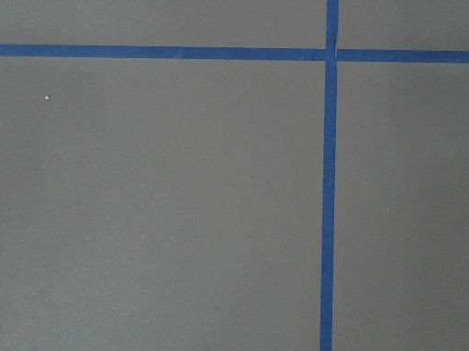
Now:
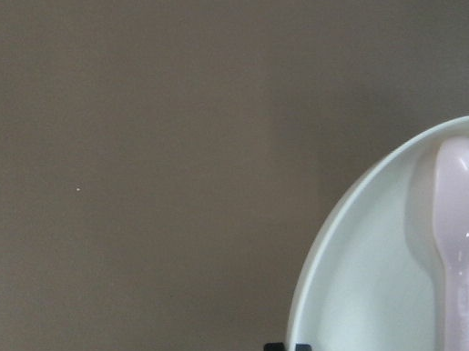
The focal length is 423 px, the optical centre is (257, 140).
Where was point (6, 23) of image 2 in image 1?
[355, 113]
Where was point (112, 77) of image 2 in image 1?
[410, 145]
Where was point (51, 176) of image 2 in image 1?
[372, 201]
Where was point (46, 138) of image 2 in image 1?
[371, 179]
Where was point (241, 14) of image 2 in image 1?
out of view
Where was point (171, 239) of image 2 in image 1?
[437, 246]
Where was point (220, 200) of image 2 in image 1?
out of view
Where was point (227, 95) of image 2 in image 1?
out of view
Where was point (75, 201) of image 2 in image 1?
[383, 217]
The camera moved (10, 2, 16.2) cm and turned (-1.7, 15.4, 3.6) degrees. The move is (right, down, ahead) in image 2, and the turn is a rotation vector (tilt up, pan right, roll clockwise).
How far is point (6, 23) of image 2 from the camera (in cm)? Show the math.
Same point in image 1: (355, 113)
Lens distortion: small
With the camera's turn undone = (355, 113) rotated by (1.7, -15.4, -3.6) degrees = (238, 99)
Shift in x = 238 - 6 = 232 px
Pixels from centre = 238 - 257 = -19 px
Depth = (focal length * move right - pixels from centre * move ahead) / shift = (423 * 10 - (-19) * 16.2) / 232 = (4230 - (-307.8)) / 232 = 4537.8 / 232 = 19.6 cm
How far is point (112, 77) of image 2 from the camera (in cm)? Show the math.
Same point in image 1: (410, 145)
Lens distortion: small
With the camera's turn undone = (410, 145) rotated by (1.7, -15.4, -3.6) degrees = (290, 127)
Shift in x = 290 - 112 = 178 px
Pixels from centre = 290 - 257 = 33 px
Depth = (focal length * move right - pixels from centre * move ahead) / shift = (423 * 10 - 33 * 16.2) / 178 = (4230 - 534.6) / 178 = 3695.4 / 178 = 20.8 cm
